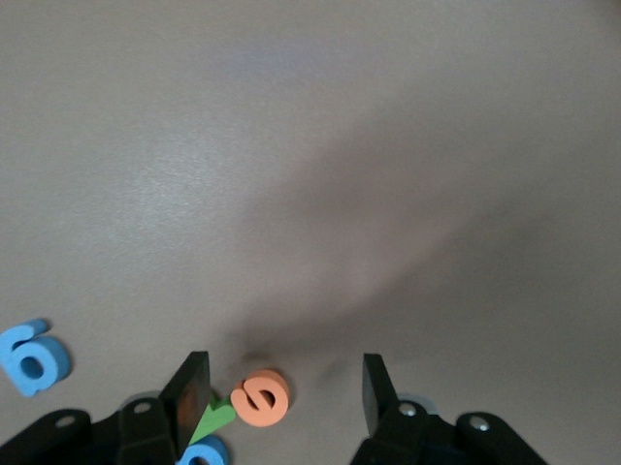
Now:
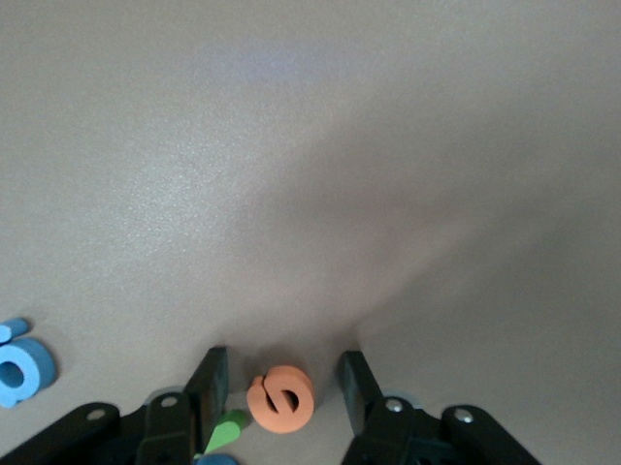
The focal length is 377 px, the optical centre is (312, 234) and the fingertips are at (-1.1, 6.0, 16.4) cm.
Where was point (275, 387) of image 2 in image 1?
[254, 388]
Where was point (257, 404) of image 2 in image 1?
[239, 403]
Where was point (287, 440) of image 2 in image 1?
[268, 431]
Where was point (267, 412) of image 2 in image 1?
[248, 409]
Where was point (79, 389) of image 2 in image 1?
[90, 382]
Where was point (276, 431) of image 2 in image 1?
[257, 424]
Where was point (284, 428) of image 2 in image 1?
[264, 422]
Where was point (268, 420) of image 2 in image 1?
[249, 416]
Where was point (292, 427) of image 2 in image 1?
[271, 421]
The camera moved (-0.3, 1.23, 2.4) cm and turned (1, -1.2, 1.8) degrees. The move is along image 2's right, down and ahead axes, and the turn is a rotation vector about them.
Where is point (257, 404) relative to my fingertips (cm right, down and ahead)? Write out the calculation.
Same point in image 1: (239, 403)
Lens distortion: small
With the camera's turn undone = (239, 403) rotated by (-1, 1.2, -1.8) degrees = (252, 412)
Disparity in y = 412 − 404 = 8 px, too small to triangulate
Estimated depth ≈ 14.4 cm
Right of the camera = (x − centre x) × depth / focal length = (257 − 312) × 14.4 / 377 = -2.1 cm
Down from the camera = (y − centre y) × depth / focal length = (404 − 234) × 14.4 / 377 = 6.5 cm
Offset = (right, down, depth) − fingertips = (-2.1, 6.5, 14.4) − (-1.1, 6.0, 16.4) = (-1.0, 0.5, -2.0) cm
Between the fingers? yes
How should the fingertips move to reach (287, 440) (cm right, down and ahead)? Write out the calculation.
Same point in image 1: (268, 431)
Lens distortion: small
With the camera's turn undone = (268, 431) rotated by (-1, 1.2, -1.8) degrees = (282, 440)
Disparity in x = 282 − 287 = -5 px, too small to triangulate
Estimated depth ≈ 15.8 cm
Right of the camera ≈ -1.1 cm
Down from the camera ≈ 8.8 cm
Offset = (right, down, depth) − fingertips = (-1.1, 8.8, 15.8) − (-1.1, 6.0, 16.4) = (0.0, 2.8, -0.6) cm
Between the fingers? no
